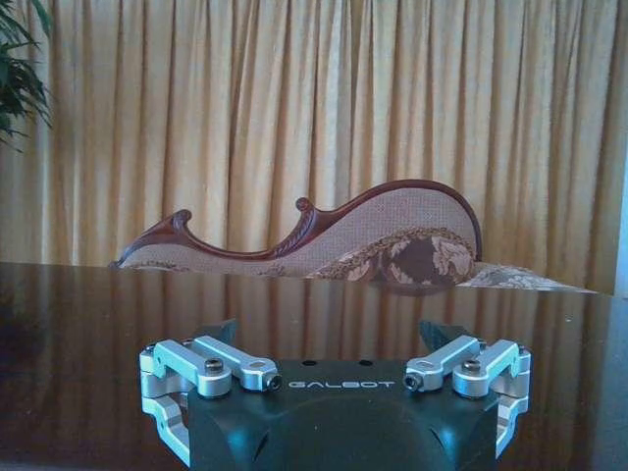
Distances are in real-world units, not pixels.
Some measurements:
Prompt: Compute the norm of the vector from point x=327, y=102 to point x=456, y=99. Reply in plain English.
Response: 2.5 feet

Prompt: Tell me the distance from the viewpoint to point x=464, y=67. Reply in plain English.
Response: 7.4 feet or so.

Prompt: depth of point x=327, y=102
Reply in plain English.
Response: Around 7.3 feet.

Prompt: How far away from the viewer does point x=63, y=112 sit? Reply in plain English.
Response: Roughly 7.5 feet from the viewpoint.

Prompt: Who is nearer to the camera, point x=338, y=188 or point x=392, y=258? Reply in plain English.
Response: Looks like point x=392, y=258.

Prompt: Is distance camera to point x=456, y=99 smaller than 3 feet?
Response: no

